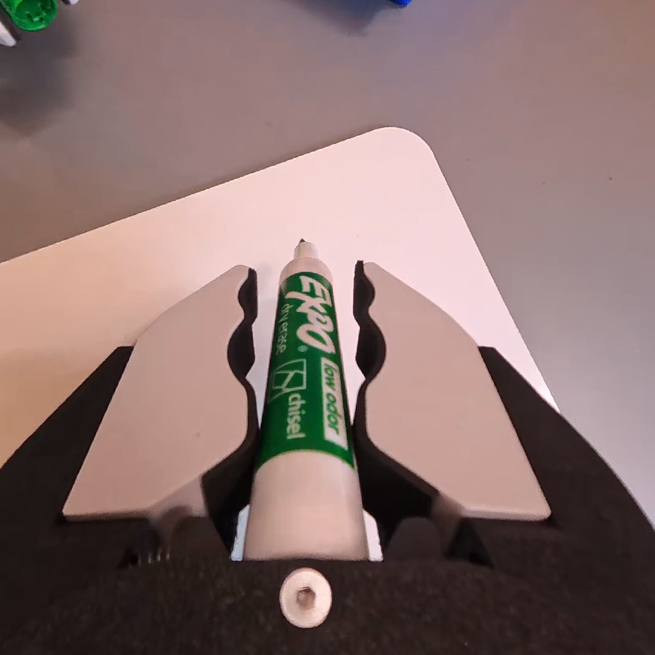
> What's the depth to the surface at (x=132, y=289), in cm? Roughly is fine.
19
> Report the depth value at the surface at (x=150, y=131). [cm] Roughly is fine.
20
> For this photo, is the surface at (x=458, y=469) or the surface at (x=243, y=38) closer to the camera?
surface at (x=458, y=469)
> Check which of the surface at (x=464, y=275) and the surface at (x=170, y=445) is farther from the camera.
surface at (x=464, y=275)
> What's the depth of the surface at (x=639, y=441) in this frame, in cm? Roughly is fine.
19
